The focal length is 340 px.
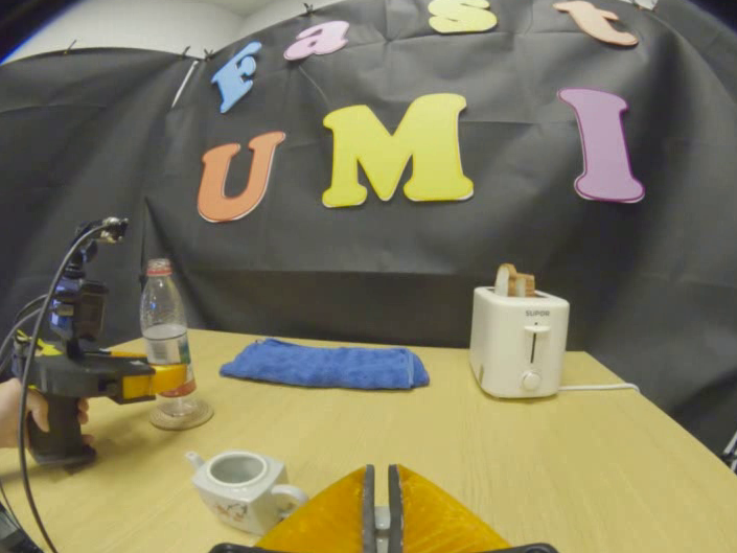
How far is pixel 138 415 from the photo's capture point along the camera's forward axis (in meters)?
0.373

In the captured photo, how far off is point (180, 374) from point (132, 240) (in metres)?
1.188

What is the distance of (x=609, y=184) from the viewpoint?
1.863 ft

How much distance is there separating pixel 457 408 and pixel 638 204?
2.011ft

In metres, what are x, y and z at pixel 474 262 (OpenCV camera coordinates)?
(0.227, -0.040, 0.725)

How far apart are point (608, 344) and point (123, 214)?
1.717 m

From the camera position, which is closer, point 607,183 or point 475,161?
point 607,183

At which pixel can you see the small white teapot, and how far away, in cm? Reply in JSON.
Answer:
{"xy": [239, 487], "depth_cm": 17.1}

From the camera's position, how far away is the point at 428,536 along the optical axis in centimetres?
7.0

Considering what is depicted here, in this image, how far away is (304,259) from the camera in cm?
90.1

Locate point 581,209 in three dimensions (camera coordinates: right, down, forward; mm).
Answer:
(437, -184, 615)

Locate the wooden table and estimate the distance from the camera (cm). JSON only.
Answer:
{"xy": [550, 480], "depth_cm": 23.9}

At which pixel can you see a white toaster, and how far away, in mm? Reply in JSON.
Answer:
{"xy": [519, 342], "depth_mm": 451}

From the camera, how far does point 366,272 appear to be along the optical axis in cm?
83.3

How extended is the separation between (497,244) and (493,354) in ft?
1.059

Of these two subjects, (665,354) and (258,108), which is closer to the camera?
(665,354)

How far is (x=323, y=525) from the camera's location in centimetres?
7.7

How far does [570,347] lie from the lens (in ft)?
2.235

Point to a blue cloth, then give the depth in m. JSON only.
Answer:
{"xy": [325, 365], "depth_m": 0.581}

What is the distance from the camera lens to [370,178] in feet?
2.706
